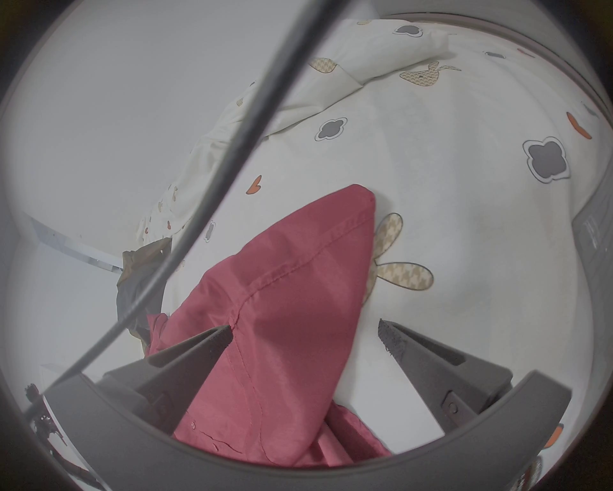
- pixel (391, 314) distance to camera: 0.089 m
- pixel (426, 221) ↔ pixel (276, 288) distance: 0.109 m
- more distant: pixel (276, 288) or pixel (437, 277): pixel (276, 288)
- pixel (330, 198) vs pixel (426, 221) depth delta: 0.031 m
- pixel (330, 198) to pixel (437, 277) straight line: 0.091 m
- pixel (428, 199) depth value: 0.095 m
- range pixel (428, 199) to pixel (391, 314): 0.080 m
